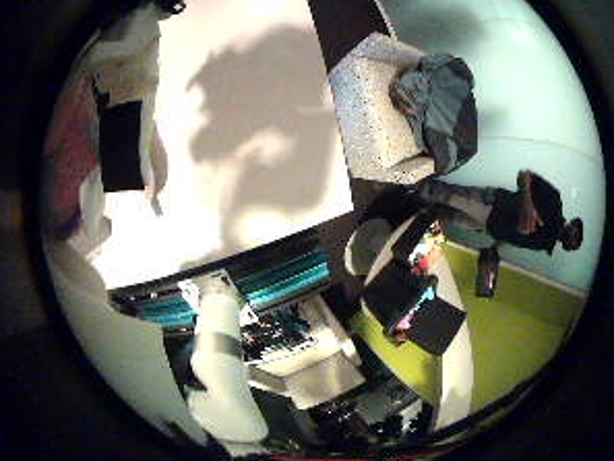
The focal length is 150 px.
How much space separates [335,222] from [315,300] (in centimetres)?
66.3

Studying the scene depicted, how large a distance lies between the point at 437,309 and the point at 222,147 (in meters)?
1.14

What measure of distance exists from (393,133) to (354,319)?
1941 mm

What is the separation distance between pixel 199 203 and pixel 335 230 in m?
1.13

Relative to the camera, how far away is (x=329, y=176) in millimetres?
303

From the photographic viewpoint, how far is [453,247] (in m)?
1.28

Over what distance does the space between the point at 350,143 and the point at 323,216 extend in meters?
0.82

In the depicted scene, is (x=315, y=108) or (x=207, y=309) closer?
(x=315, y=108)

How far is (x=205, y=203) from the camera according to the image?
0.24 meters

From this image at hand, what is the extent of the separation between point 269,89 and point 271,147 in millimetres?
110

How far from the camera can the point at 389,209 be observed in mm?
1465

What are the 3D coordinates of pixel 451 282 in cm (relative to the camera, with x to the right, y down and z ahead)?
(154.6, 66.3, 126.7)

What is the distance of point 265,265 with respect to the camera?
374mm

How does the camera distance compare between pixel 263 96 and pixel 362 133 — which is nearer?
pixel 263 96

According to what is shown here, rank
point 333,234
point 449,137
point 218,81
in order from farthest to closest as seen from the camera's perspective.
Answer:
point 333,234, point 449,137, point 218,81

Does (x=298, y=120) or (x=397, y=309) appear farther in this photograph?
(x=397, y=309)

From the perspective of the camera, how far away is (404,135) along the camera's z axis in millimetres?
704

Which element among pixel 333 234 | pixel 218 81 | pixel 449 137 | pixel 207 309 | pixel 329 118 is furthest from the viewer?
pixel 333 234

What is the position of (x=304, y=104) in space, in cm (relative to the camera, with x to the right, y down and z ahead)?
(-0.9, -23.3, 23.2)

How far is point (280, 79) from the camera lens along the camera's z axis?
7.80 inches

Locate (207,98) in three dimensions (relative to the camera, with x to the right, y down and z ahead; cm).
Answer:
(-17.6, -20.8, 17.4)

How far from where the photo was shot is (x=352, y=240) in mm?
1383

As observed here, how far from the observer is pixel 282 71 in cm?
19.1
